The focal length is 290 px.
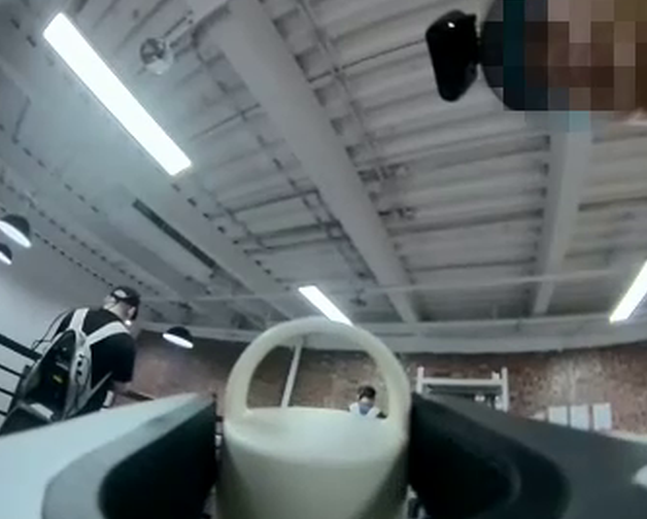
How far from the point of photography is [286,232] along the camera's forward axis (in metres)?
3.036

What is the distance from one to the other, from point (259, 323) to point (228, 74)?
3929 millimetres

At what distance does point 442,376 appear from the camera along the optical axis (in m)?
3.499

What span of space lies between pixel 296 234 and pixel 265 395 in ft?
9.194

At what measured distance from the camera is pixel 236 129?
6.638 feet

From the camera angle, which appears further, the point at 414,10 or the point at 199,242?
the point at 199,242

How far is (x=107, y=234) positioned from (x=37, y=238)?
1564 mm

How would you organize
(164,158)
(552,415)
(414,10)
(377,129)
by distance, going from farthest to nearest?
(552,415)
(377,129)
(164,158)
(414,10)

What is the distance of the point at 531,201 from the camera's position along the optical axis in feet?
6.739

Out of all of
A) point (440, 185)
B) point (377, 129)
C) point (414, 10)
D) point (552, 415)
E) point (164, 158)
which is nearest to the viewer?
point (414, 10)

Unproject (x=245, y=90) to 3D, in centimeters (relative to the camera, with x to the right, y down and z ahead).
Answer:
(-51.0, -112.8, 174.0)

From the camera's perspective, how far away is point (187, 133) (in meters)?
2.111

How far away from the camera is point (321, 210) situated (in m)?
2.648

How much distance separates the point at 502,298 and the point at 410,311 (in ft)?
3.758

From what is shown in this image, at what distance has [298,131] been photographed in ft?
5.186

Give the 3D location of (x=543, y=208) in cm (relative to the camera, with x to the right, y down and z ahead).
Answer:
(181.2, -40.6, 208.9)

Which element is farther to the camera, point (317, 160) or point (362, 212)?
point (362, 212)

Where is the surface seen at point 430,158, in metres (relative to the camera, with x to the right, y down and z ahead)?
(0.763, -0.715, 1.958)

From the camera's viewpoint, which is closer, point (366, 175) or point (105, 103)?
point (105, 103)

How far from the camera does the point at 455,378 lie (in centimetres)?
340.2

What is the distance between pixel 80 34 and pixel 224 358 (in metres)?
4.533

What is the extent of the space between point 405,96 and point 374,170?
24.92 inches

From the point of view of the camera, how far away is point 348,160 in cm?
207.7
